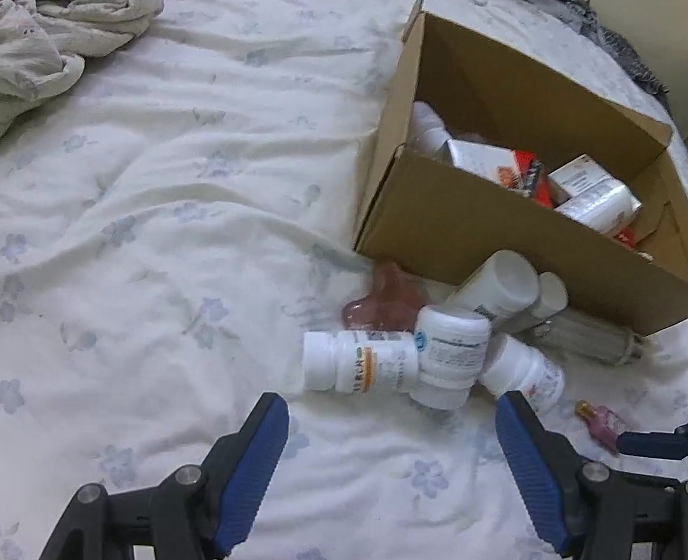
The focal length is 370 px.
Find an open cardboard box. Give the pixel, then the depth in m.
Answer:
[512,235], 0.186 m

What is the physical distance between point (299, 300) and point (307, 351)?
1.68 inches

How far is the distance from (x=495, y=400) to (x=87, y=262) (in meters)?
0.26

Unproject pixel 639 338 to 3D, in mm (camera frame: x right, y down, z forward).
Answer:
(245, 47, 240)

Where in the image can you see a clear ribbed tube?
(591, 339)

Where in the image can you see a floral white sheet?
(147, 235)

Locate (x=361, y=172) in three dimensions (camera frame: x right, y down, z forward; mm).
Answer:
(12, -79, 267)

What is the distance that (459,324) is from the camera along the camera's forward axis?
0.575 feet

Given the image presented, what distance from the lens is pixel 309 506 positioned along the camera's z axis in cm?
15.9

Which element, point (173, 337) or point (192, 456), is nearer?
point (192, 456)

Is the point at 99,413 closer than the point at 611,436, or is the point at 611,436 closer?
the point at 99,413

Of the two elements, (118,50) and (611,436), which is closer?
(611,436)

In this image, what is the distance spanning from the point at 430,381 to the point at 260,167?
0.18 m

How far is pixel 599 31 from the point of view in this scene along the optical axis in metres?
0.70

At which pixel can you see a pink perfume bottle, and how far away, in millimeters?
(603, 421), 209 millimeters

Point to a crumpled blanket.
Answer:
[14, 53]

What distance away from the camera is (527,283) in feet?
0.61

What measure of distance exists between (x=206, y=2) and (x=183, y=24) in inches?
2.69

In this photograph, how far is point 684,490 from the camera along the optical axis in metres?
0.05

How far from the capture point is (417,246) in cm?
21.5

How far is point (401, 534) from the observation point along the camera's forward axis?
15.9cm

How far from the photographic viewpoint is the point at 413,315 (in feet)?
0.73
